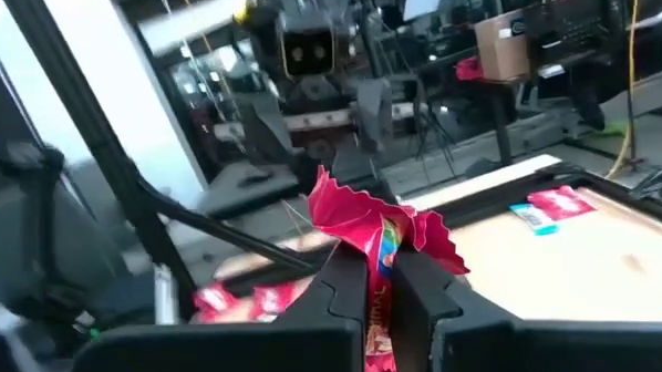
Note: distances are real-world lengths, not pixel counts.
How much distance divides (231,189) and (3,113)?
1628mm

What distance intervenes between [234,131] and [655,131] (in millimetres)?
3372

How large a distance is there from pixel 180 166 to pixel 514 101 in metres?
3.203

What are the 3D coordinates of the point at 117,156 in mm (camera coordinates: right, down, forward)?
(-333, -46, 572)

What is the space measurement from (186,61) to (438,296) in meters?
3.791

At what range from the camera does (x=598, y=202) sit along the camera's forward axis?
541mm

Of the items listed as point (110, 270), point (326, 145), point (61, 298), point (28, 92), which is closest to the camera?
point (326, 145)

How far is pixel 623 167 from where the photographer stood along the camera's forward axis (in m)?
2.183

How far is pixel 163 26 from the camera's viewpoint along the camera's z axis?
3.290m

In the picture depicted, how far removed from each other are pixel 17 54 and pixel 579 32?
10.744 ft

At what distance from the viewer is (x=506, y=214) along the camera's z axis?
606 mm

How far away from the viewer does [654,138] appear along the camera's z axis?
2.421m

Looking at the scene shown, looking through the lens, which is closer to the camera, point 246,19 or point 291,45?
point 291,45

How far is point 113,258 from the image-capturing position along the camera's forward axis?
1907 millimetres

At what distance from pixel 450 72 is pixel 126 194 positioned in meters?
3.376

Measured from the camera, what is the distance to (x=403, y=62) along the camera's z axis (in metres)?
3.414

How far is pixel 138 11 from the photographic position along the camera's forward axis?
10.640 ft

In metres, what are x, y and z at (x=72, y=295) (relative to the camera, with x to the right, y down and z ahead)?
(-0.489, 0.207, 0.692)

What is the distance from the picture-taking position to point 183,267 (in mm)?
643

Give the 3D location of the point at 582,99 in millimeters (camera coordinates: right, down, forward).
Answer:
(1954, -674, 2678)

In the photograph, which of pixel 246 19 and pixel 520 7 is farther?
pixel 520 7

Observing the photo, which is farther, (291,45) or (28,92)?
(28,92)

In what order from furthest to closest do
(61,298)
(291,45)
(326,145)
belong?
1. (61,298)
2. (326,145)
3. (291,45)
